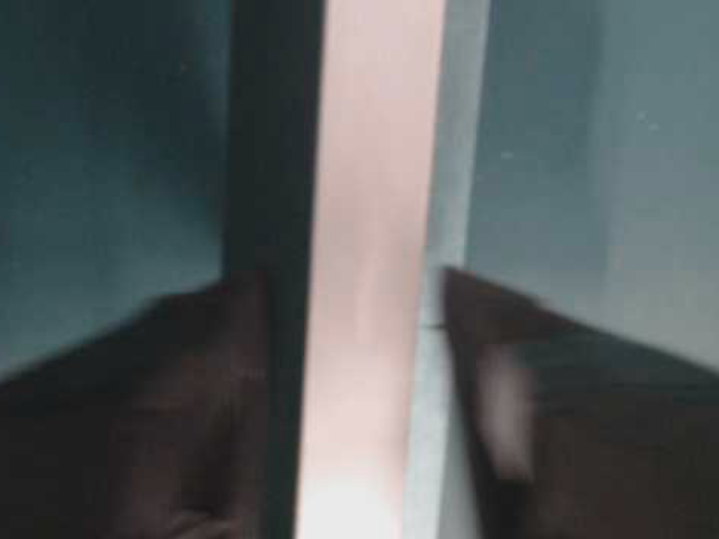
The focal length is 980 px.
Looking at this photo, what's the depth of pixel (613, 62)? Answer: 178 millimeters
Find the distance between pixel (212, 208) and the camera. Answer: 183 millimeters
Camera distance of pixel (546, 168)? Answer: 182 millimeters
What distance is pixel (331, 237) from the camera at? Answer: 131 millimeters
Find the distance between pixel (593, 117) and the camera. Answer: 181 millimeters
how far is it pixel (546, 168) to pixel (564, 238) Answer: 14 millimeters
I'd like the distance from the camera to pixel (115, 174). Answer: 180 millimeters
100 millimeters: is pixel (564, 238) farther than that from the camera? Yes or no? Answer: yes
